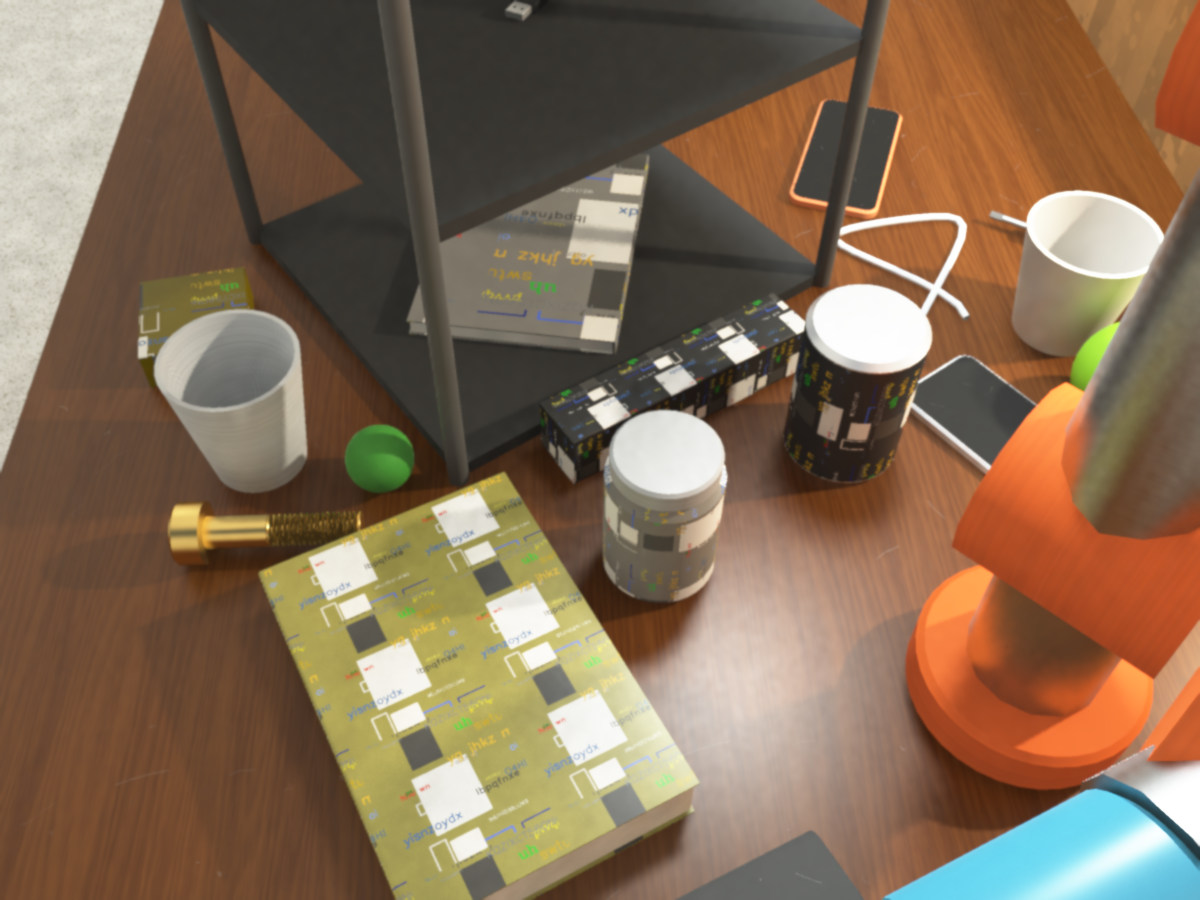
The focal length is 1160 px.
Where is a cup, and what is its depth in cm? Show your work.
Pixel: (237, 375)
Edges: (199, 318), (300, 469)
Size in pixels = √((300 - 199)² + (469 - 318)²) = 182 px
True size ≈ 11.2 cm
Distance from the camera = focal length × true size / size in pixels = 1160 × 11.2 / 182 = 71.4 cm
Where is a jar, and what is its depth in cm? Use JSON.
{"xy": [662, 505], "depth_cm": 61.4}
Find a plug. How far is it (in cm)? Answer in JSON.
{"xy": [524, 8], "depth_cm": 72.0}
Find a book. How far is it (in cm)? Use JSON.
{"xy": [547, 267], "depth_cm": 84.2}
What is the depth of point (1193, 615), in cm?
47.9
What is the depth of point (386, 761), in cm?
58.5
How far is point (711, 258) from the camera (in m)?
0.870
